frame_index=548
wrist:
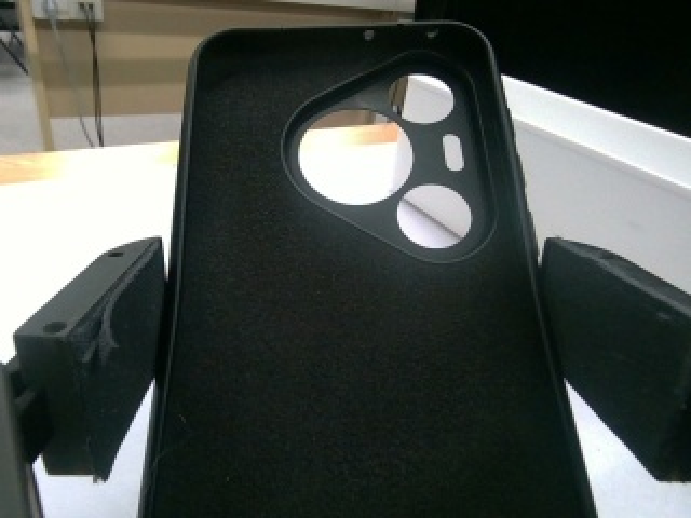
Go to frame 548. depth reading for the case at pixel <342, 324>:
9 cm
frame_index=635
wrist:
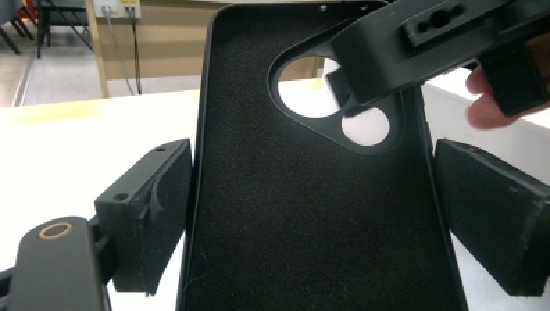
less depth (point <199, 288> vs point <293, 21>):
Point <199, 288>
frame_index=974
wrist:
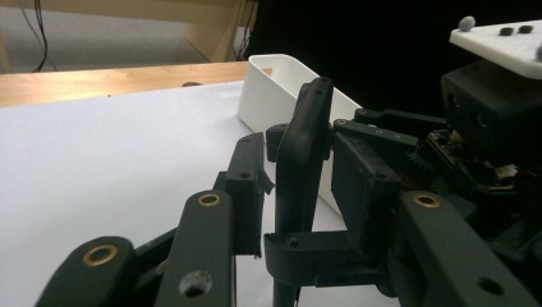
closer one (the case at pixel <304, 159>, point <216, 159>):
The case at pixel <304, 159>
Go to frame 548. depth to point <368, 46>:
11 cm
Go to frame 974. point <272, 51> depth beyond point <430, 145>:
128 cm
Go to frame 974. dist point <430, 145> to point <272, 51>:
139 cm
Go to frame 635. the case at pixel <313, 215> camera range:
8 cm
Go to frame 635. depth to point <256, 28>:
11 cm
